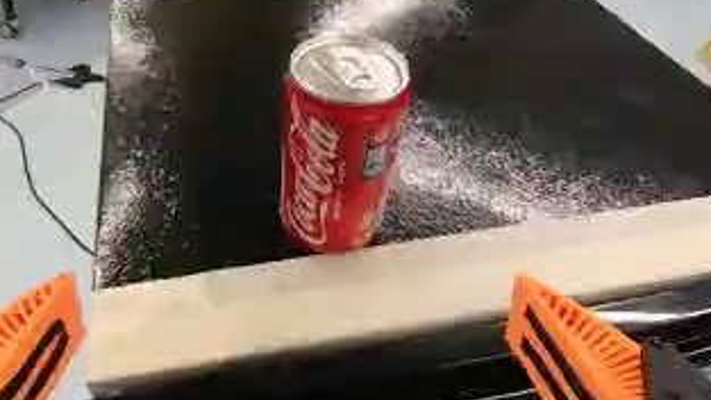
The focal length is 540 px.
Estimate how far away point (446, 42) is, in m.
0.479
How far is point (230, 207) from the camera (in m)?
0.330
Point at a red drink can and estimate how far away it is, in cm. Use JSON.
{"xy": [346, 87], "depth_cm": 24.3}
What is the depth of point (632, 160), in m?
0.371
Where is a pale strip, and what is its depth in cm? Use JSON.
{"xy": [160, 330], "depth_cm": 26.8}
